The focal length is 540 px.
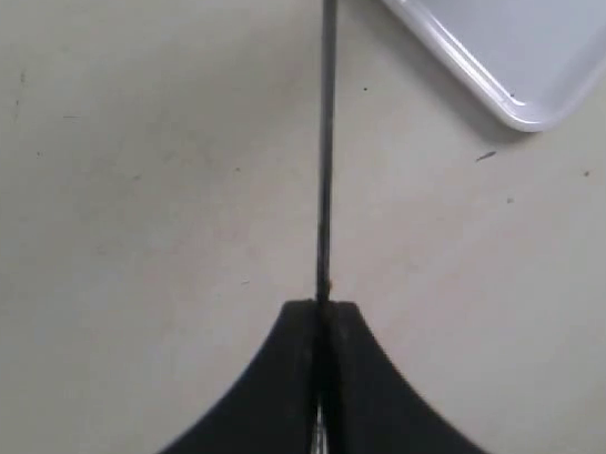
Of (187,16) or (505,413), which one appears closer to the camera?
(187,16)

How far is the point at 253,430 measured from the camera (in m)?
0.072

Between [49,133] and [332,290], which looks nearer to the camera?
[49,133]

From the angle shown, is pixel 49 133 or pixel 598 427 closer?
pixel 49 133

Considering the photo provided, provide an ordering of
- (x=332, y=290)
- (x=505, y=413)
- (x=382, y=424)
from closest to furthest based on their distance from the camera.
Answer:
1. (x=382, y=424)
2. (x=332, y=290)
3. (x=505, y=413)

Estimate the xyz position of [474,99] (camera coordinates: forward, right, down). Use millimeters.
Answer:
(320, 102, -76)

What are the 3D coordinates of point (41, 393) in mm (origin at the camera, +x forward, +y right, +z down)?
(301, -138, 87)

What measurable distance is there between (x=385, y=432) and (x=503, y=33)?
302mm

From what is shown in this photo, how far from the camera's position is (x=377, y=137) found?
0.313 metres

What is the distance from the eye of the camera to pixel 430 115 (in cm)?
31.7

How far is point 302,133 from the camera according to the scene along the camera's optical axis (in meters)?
0.306

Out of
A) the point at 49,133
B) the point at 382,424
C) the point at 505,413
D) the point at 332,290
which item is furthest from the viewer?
the point at 505,413

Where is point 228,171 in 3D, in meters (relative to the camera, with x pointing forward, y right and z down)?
(0.302, -0.041, -0.031)

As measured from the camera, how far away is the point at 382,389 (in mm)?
83

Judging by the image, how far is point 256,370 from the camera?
0.290ft

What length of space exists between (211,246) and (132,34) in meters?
0.119

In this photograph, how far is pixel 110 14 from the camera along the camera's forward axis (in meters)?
0.282

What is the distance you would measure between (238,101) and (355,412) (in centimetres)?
24.4

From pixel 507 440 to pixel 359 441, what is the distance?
326mm

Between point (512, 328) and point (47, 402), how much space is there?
0.887ft

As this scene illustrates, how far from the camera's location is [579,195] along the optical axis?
1.114 feet

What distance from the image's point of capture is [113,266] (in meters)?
0.299

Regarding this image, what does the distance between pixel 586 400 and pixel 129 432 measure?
28.2 cm
